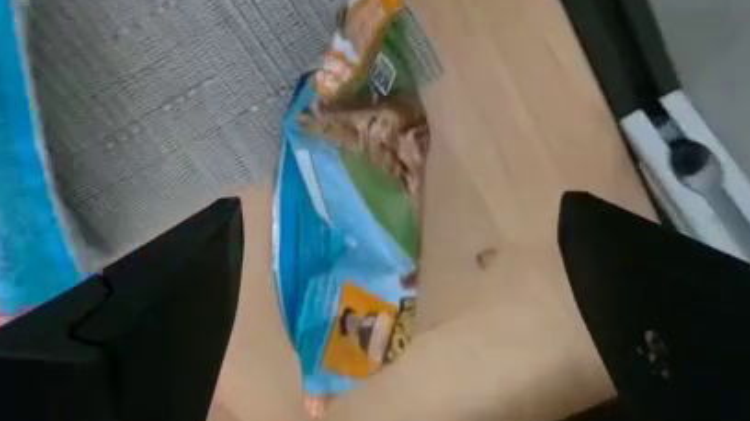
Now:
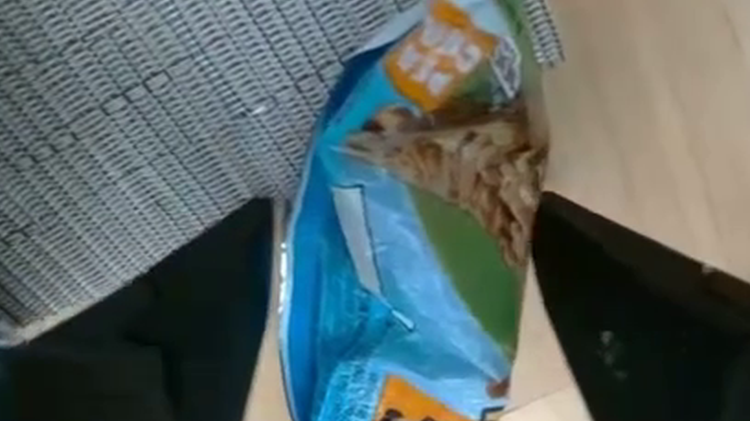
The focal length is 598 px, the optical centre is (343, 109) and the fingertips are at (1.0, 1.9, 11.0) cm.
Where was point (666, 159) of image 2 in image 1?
[523, 136]
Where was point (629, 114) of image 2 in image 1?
[494, 109]
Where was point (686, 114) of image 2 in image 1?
[532, 107]
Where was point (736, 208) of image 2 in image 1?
[578, 169]
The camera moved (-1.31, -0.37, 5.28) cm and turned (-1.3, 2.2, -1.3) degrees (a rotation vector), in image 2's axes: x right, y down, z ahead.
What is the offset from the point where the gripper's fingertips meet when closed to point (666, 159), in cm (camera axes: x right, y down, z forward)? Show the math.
Same point in image 1: (523, 136)
Lens distortion: small
Without the rotation = (523, 136) rotated by (1.3, -2.2, 1.3) degrees = (498, 126)
Disparity in x = 498 − 666 = -168 px
Pixels from centre = 498 − 343 = 155 px
Depth = (focal length × move right − pixels from centre × move ahead) / disparity = (598 × (-1.31) − 155 × 5.28) / (-168) = (-783.38 − 818.4) / (-168) = -1601.78 / (-168) = 9.5 cm
Right of the camera = (x − centre x) × depth / focal length = (666 − 343) × 9.5 / 598 = 5.1 cm
Down from the camera = (y − centre y) × depth / focal length = (159 − 109) × 9.5 / 598 = 0.8 cm
From the fingertips = (right, down, depth) − fingertips = (5.1, 0.8, 9.5) − (1.0, 1.9, 11.0) = (4.1, -1.1, -1.5) cm
Would the fingertips close on that exact spot? maybe
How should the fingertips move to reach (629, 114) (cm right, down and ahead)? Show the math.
Same point in image 1: (494, 109)
Lens distortion: small
Without the rotation = (494, 109) rotated by (1.3, -2.2, 1.3) degrees = (470, 99)
Disparity in x = 470 − 629 = -159 px
Pixels from centre = 470 − 343 = 127 px
Depth = (focal length × move right − pixels from centre × move ahead) / disparity = (598 × (-1.31) − 127 × 5.28) / (-159) = (-783.38 − 670.56) / (-159) = -1453.94 / (-159) = 9.1 cm
Right of the camera = (x − centre x) × depth / focal length = (629 − 343) × 9.1 / 598 = 4.4 cm
Down from the camera = (y − centre y) × depth / focal length = (114 − 109) × 9.1 / 598 = 0.1 cm
From the fingertips = (right, down, depth) − fingertips = (4.4, 0.1, 9.1) − (1.0, 1.9, 11.0) = (3.4, -1.8, -1.9) cm
Would the fingertips close on that exact spot? no
